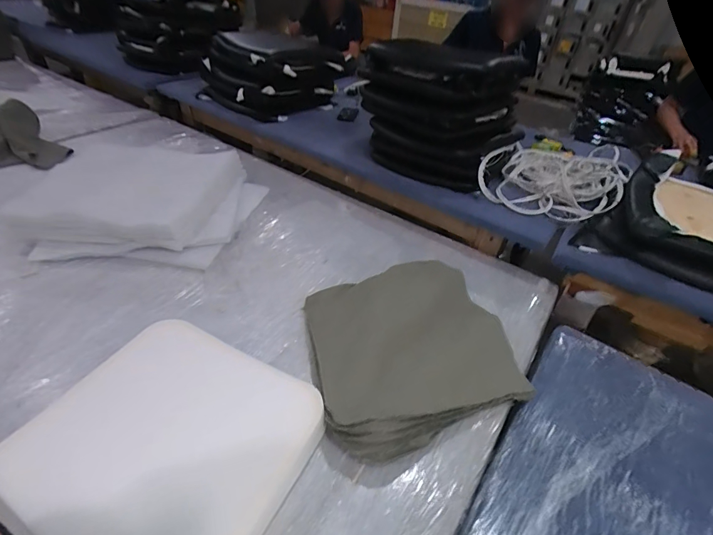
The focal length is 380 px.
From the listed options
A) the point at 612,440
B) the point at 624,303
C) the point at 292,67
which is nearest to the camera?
the point at 612,440

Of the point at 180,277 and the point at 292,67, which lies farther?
the point at 292,67

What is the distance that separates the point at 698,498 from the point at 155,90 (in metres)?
2.43

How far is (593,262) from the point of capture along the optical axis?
999mm

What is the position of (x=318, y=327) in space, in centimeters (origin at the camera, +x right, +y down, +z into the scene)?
(-9.1, 14.5, 90.2)

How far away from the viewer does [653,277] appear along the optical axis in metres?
0.94

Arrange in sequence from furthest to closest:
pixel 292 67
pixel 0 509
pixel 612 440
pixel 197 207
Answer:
pixel 292 67
pixel 197 207
pixel 612 440
pixel 0 509

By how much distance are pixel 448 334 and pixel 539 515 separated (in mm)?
369

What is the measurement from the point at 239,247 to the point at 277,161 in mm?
690

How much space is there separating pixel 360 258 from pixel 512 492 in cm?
69.7

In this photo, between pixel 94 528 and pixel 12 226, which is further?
pixel 12 226

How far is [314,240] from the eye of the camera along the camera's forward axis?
4.047 ft

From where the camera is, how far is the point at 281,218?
1.31m

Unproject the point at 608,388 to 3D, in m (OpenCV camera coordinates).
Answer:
(0.572, 0.275, 0.855)

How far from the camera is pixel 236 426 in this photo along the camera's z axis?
69.1cm

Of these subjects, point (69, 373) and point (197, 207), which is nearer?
point (69, 373)

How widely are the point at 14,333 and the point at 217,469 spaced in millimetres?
628

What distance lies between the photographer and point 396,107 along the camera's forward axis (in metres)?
1.18

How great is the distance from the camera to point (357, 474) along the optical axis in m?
0.68

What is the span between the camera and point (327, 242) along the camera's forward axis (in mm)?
1218

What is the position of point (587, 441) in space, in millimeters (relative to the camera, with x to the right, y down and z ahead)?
(461, 349, 753)

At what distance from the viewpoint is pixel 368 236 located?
1222mm

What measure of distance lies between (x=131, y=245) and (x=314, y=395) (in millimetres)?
719
